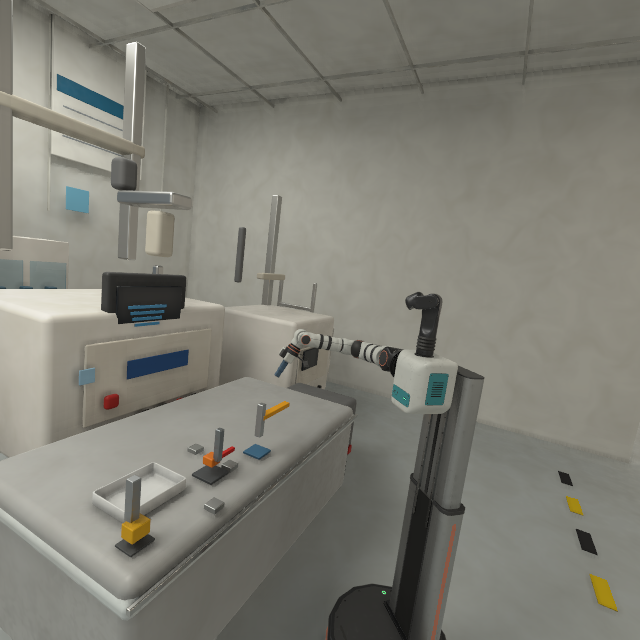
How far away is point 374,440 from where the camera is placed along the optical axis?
373.8cm

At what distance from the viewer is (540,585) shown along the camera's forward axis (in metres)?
2.143

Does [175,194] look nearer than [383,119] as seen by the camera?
Yes

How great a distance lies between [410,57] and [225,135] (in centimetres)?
329.1

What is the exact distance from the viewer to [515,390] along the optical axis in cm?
436.6

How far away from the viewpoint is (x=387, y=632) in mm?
1498

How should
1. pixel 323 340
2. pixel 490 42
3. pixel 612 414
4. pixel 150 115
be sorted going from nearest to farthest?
pixel 323 340, pixel 490 42, pixel 612 414, pixel 150 115

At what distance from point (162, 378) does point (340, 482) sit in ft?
4.328

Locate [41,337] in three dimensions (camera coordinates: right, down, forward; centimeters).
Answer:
(-130.6, 8.2, 170.8)

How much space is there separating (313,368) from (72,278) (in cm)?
368.1

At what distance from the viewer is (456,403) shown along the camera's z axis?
1.294 meters

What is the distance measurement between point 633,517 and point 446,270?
293.2cm

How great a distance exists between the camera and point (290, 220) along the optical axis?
18.262ft

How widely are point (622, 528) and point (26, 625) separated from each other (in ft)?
12.091

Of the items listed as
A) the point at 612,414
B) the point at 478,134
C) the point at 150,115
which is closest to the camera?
the point at 612,414

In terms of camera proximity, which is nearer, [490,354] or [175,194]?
[175,194]

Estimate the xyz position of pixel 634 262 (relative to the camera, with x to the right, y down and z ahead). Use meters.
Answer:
(3.265, -0.597, 3.781)

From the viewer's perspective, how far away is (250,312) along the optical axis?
10.619 feet

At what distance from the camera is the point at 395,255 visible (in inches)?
192.44

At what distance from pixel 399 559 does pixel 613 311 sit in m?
3.810

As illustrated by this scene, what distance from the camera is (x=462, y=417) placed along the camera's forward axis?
127.5cm

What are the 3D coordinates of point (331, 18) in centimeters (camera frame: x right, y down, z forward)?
(11.3, -297.1, 358.9)

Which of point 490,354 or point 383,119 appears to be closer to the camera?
point 490,354
